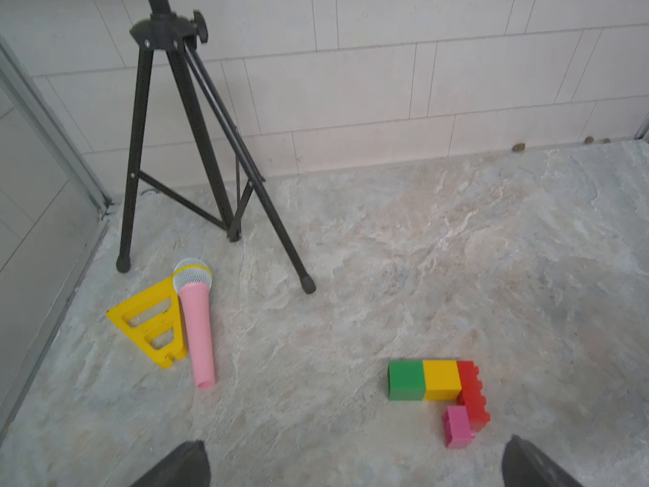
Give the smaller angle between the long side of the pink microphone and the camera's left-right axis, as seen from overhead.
78 deg
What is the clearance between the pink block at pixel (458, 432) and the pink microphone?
0.26 m
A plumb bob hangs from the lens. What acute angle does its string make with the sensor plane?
44 deg
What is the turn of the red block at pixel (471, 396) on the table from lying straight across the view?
87 deg
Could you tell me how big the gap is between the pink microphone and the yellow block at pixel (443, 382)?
0.24 m
